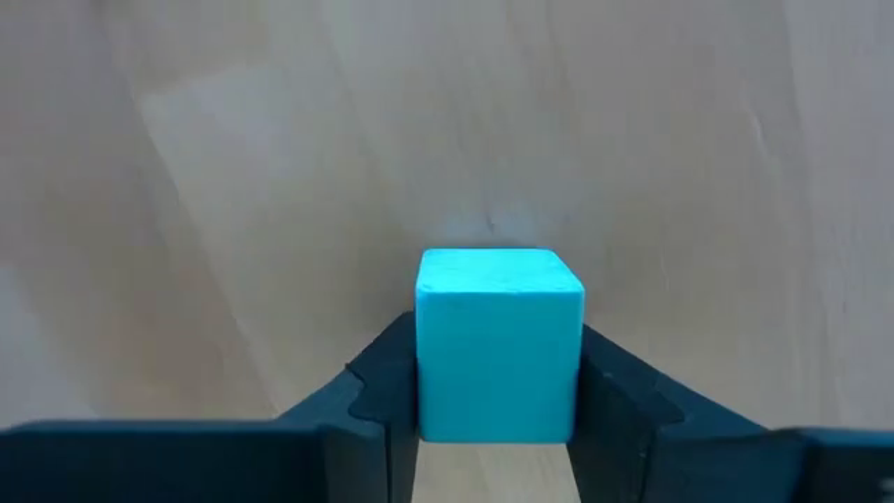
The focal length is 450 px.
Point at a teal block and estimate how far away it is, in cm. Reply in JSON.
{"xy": [499, 343], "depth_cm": 8.0}
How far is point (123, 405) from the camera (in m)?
0.136
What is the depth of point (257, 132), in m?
0.115
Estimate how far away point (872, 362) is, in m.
0.119
